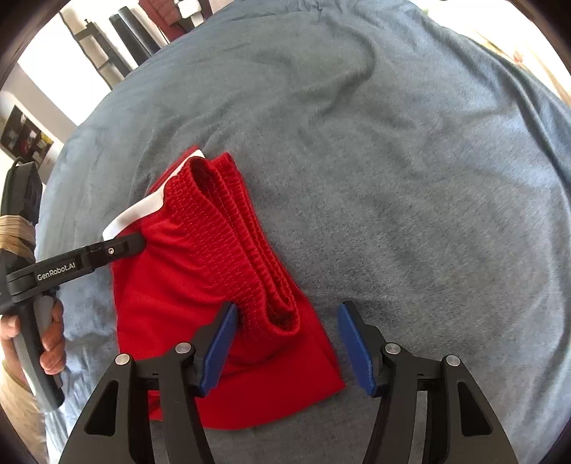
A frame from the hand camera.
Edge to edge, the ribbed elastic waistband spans 4 centimeters.
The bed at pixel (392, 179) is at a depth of 12 centimeters.
